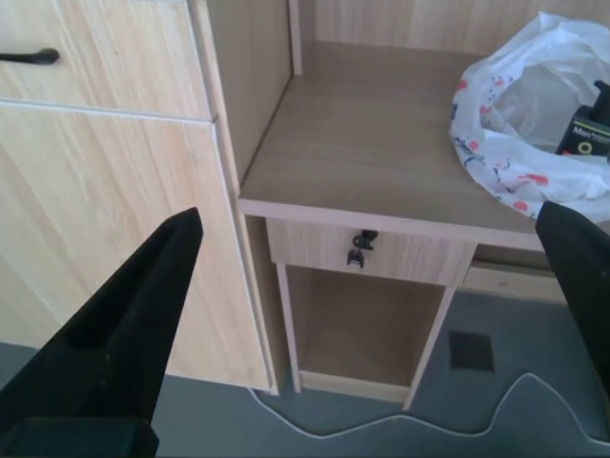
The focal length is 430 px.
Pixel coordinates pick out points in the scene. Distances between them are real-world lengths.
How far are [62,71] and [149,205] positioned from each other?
176 mm

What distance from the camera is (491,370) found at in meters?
0.974

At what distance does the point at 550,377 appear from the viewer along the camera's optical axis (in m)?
0.958

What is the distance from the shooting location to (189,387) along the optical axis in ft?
3.175

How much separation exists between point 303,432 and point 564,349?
65.3 centimetres

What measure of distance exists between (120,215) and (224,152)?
7.52 inches

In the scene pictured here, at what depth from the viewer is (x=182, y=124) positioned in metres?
0.454

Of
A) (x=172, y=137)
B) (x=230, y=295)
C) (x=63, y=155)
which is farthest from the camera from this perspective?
(x=230, y=295)

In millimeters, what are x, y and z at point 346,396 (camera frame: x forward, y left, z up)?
(958, -97, -378)

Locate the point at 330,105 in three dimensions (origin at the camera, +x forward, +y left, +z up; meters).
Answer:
(0.636, -0.040, 0.182)

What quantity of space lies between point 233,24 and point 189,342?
1.867 feet

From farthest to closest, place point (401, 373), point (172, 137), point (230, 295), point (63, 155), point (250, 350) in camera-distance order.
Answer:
1. point (401, 373)
2. point (250, 350)
3. point (230, 295)
4. point (63, 155)
5. point (172, 137)

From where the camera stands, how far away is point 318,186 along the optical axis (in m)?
0.528

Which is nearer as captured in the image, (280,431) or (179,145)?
(179,145)

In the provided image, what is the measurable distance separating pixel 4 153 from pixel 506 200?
60.1cm

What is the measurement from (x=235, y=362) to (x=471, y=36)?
2.364 ft

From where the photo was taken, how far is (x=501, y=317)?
3.436ft

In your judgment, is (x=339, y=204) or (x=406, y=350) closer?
(x=339, y=204)

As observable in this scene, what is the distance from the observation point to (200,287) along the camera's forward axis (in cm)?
66.6

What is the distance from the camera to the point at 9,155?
0.537m

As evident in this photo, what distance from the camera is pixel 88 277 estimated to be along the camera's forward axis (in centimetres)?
70.3

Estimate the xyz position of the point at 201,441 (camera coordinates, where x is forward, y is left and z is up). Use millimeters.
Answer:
(899, 212, -443)

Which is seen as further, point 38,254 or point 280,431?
point 280,431
